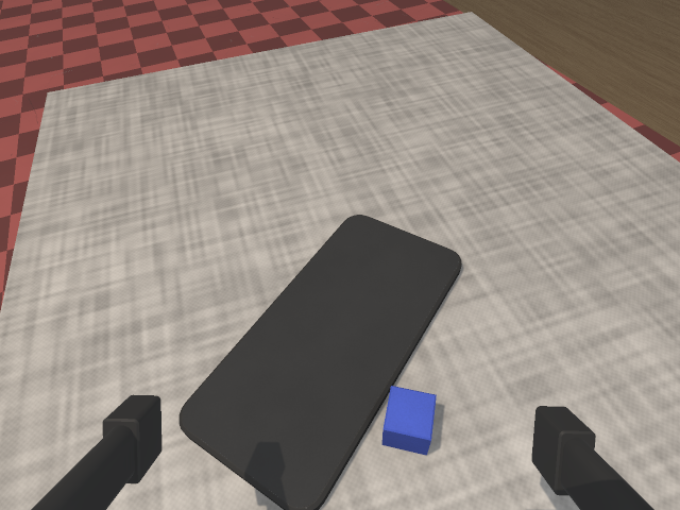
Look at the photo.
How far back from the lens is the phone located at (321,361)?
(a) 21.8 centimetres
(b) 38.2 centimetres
a
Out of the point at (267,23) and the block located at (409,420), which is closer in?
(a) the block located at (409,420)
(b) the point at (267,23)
a
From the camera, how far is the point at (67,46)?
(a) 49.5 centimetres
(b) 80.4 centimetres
a
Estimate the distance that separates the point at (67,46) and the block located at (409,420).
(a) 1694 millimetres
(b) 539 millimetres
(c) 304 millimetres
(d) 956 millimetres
b
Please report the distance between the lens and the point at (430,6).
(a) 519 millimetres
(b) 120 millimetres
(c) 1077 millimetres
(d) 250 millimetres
a
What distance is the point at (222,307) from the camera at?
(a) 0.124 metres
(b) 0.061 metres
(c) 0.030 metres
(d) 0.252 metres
d
